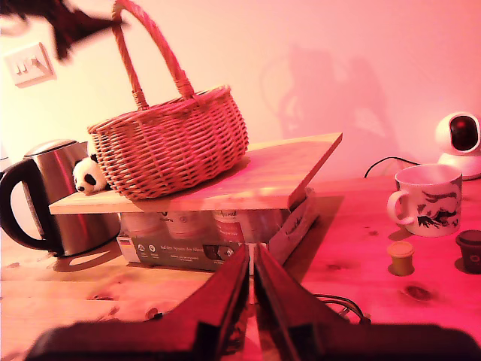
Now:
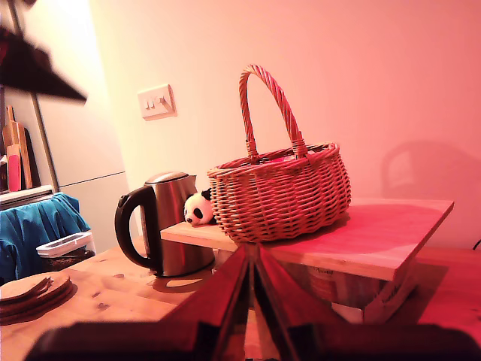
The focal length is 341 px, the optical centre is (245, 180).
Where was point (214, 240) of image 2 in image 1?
[110, 204]
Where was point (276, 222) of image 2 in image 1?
[171, 172]
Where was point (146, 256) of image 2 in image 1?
[41, 237]
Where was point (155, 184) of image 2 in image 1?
[36, 156]
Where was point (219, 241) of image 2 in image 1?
[116, 204]
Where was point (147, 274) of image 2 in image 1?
[46, 257]
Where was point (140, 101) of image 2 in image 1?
[9, 65]
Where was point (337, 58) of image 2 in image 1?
out of view
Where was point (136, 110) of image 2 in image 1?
[6, 77]
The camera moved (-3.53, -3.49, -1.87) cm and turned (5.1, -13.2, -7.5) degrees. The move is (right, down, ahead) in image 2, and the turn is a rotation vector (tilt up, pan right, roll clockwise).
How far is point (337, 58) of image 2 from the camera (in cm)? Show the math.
Same point in image 1: out of view, so can't triangulate
Depth by eye ~ 72.9 cm
